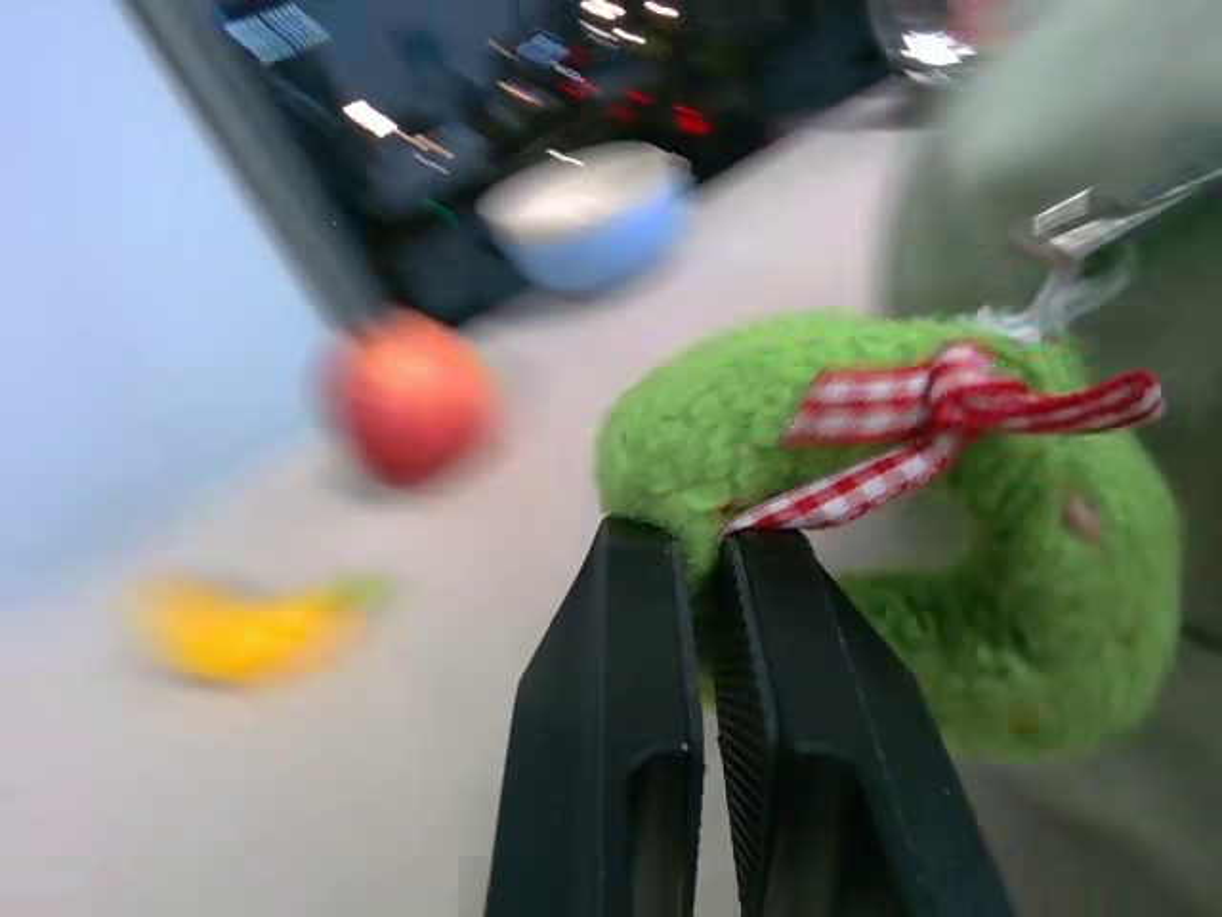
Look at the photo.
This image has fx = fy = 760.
Query: If the camera's near clipping plane were pushed steadily outward, which of the green plush keychain or the red apple would get clipped first?
Result: The green plush keychain
Query: If a crop box centered on the green plush keychain were slid until it was centered on the red apple, would it slide right or left?
Result: Left
Query: After a horizontal flip of the picture, would the red apple sit further to the right or left than the green plush keychain?
Result: Right
Query: Subtracting the camera distance of the green plush keychain from that of the red apple, is the result positive or negative?
Result: Positive
